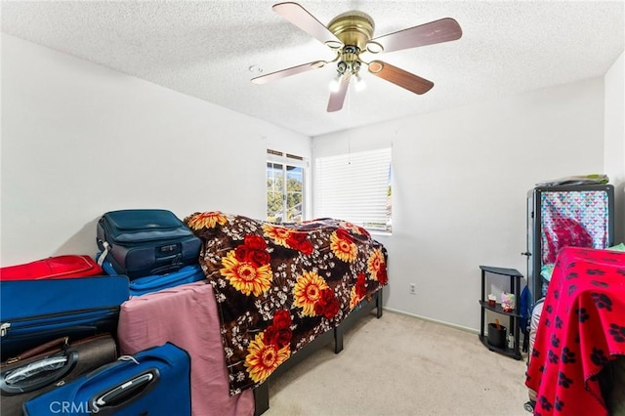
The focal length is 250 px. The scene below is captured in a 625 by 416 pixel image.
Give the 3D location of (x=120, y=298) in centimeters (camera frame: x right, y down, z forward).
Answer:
(-91, 43, 120)

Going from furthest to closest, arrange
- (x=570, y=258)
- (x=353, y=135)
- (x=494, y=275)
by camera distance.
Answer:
1. (x=353, y=135)
2. (x=494, y=275)
3. (x=570, y=258)

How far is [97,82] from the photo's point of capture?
6.00 feet

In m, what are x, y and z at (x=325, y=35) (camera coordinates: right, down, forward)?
(0.07, -0.87, 1.29)

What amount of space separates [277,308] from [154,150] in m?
1.65

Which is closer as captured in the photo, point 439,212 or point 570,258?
point 570,258

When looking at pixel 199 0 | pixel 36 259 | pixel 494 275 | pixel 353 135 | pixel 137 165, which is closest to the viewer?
pixel 199 0

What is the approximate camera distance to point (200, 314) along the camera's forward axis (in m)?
1.41

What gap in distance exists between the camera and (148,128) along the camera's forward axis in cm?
211

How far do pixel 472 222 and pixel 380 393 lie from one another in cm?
188

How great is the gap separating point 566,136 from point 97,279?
3.49 m

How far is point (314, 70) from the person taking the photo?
1.97 metres

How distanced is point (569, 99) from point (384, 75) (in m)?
1.90

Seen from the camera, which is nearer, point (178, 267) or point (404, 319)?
point (178, 267)

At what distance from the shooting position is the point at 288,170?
143 inches

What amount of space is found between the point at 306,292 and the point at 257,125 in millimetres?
2067

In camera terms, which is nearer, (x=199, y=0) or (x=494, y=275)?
(x=199, y=0)

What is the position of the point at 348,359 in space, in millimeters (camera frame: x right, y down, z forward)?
(307, 1308, 2182)

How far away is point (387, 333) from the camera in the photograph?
2643mm

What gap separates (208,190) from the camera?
8.35ft

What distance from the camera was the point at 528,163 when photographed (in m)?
2.37

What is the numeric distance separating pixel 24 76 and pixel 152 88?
2.44 feet

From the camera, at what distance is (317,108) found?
2762 mm
